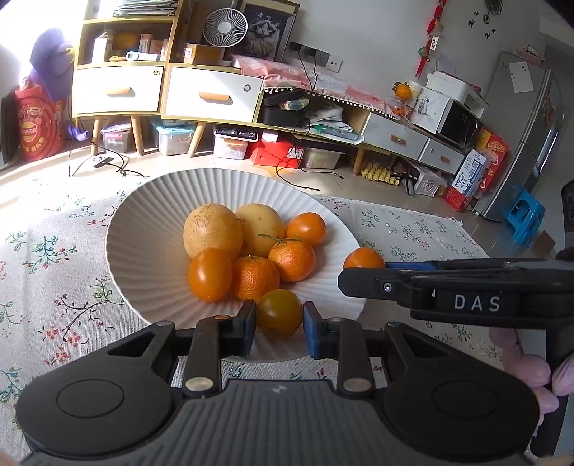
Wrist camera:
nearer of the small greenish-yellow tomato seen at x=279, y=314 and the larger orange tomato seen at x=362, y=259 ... The small greenish-yellow tomato
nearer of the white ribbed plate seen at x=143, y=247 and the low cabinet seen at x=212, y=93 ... The white ribbed plate
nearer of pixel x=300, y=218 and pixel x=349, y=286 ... Pixel x=349, y=286
